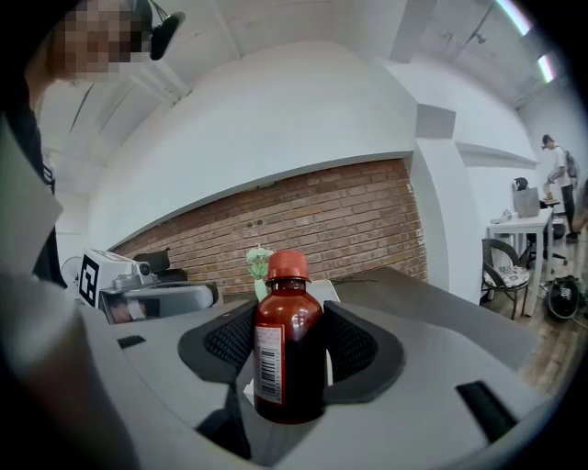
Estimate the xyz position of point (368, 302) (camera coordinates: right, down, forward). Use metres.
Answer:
(0.291, 0.267, 0.462)

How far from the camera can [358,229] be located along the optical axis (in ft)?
2.66

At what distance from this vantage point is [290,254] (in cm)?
10.5

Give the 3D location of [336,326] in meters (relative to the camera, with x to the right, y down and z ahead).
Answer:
(0.030, 0.065, 0.083)

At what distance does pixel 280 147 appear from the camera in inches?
29.25

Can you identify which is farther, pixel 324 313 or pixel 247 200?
pixel 247 200

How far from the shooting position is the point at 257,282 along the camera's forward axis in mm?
692

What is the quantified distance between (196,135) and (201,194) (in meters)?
0.55

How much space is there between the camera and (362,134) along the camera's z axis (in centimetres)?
67.8

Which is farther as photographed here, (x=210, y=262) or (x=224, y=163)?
(x=210, y=262)

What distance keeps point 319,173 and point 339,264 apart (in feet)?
1.96

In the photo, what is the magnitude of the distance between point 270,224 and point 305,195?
0.958 ft

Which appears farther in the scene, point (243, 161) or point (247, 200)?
point (247, 200)

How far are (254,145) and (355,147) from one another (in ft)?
1.99

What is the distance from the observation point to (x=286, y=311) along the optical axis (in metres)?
0.09

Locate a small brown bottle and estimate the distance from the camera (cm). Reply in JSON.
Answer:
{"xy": [289, 353], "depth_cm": 8.0}

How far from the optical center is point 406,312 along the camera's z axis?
1.076 ft

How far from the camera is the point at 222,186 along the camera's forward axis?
78.7 cm
